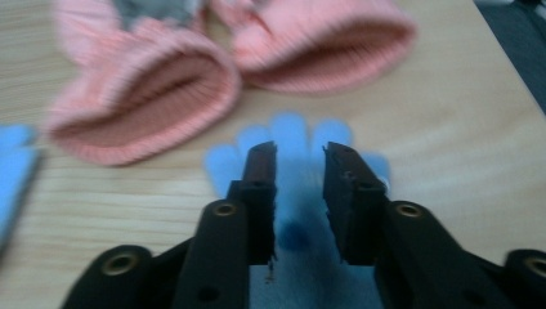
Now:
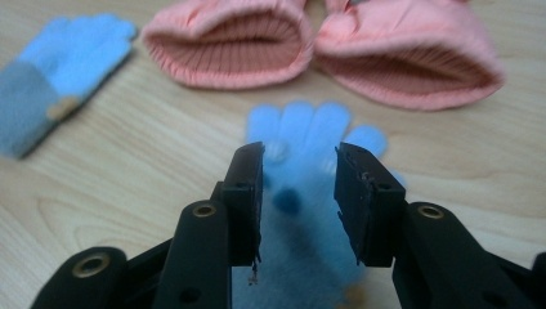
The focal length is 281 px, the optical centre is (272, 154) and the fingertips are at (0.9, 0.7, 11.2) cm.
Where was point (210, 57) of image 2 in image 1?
[135, 124]
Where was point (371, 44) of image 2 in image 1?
[293, 44]
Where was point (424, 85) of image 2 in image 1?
[352, 60]
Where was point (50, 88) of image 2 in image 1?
out of view
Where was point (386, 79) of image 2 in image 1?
[317, 68]
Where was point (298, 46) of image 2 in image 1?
[220, 75]
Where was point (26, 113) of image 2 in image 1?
out of view
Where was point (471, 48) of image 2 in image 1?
[378, 9]
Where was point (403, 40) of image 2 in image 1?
[320, 28]
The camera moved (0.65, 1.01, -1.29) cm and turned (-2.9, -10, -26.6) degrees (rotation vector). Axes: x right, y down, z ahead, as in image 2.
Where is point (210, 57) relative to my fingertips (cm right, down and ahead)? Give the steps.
In image 1: (135, 124)
Lens distortion: small
With the camera's turn undone = (135, 124) rotated by (2.9, 10, 26.6) degrees = (218, 67)
Parallax in y = 67 − 57 = 10 px
Pixels from centre = 67 − 154 = -87 px
Depth = (focal length × move down − pixels from centre × move ahead) ÷ parallax = (281 × 1.01 − (-87) × (-1.29)) ÷ 10 = (283.81 − 112.23) ÷ 10 = 171.58 ÷ 10 = 17.2 cm
Right of the camera = (x − centre x) × depth ÷ focal length = (210 − 272) × 17.2 ÷ 281 = -3.8 cm
Down from the camera = (y − centre y) × depth ÷ focal length = (57 − 154) × 17.2 ÷ 281 = -5.9 cm
From the fingertips = (right, down, depth) − fingertips = (-3.8, -5.9, 17.2) − (0.9, 0.7, 11.2) = (-4.7, -6.6, 6.0) cm
Between the fingers? no
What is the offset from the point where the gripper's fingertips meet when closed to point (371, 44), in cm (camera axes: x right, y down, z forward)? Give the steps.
In image 1: (293, 44)
Lens distortion: small
With the camera's turn undone = (293, 44) rotated by (2.9, 10, 26.6) degrees = (397, 57)
Parallax in x = 397 − 371 = 26 px
Pixels from centre = 397 − 272 = 125 px
Depth = (focal length × move right − pixels from centre × move ahead) ÷ parallax = (281 × 0.65 − 125 × (-1.29)) ÷ 26 = (182.65 − (-161.25)) ÷ 26 = 343.9 ÷ 26 = 13.2 cm
Right of the camera = (x − centre x) × depth ÷ focal length = (371 − 272) × 13.2 ÷ 281 = 4.7 cm
Down from the camera = (y − centre y) × depth ÷ focal length = (44 − 154) × 13.2 ÷ 281 = -5.2 cm
From the fingertips = (right, down, depth) − fingertips = (4.7, -5.2, 13.2) − (0.9, 0.7, 11.2) = (3.8, -5.9, 2.0) cm
Between the fingers? no
